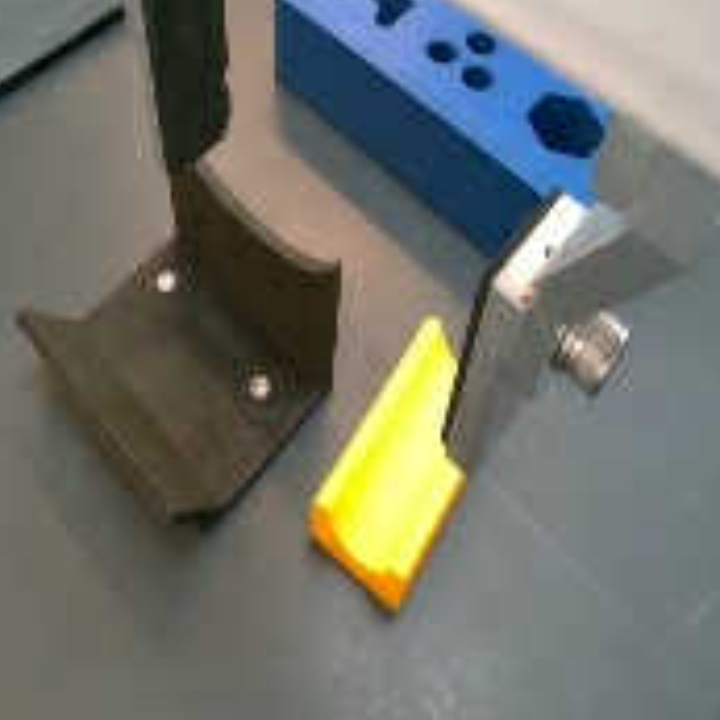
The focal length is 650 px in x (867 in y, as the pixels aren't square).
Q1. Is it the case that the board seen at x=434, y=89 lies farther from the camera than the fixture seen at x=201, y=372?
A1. Yes

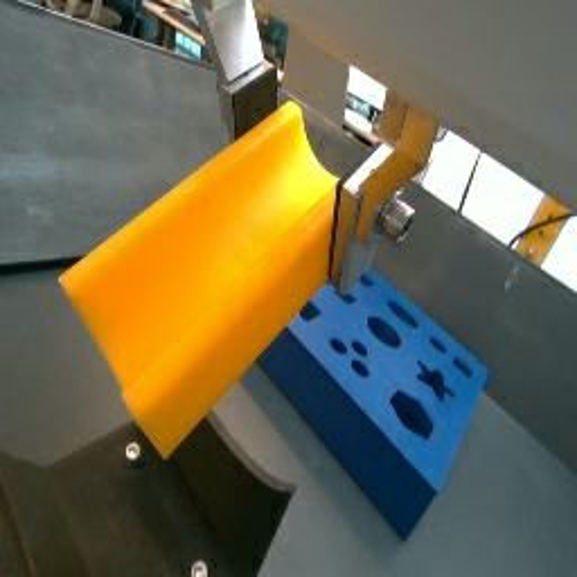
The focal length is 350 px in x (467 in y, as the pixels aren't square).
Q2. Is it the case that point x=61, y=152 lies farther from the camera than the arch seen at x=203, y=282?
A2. Yes

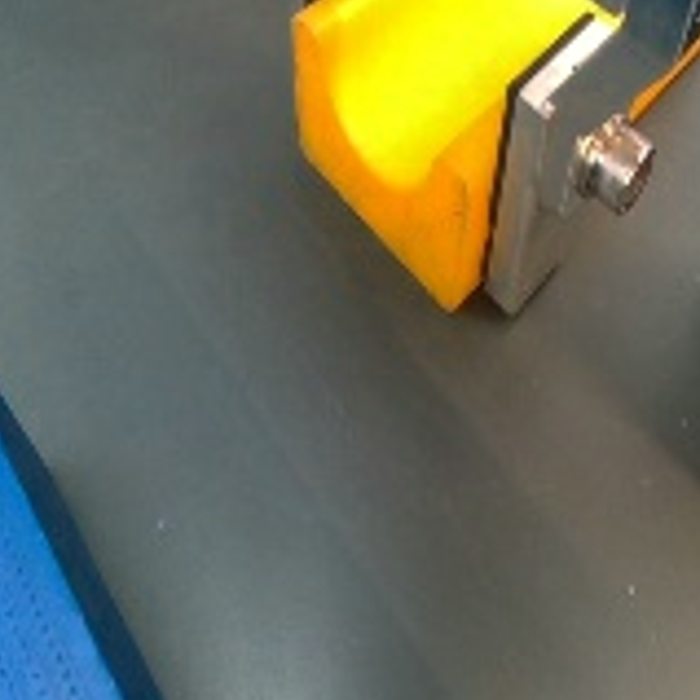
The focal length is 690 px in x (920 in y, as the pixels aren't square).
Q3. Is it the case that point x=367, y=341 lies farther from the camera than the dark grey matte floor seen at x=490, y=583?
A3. Yes

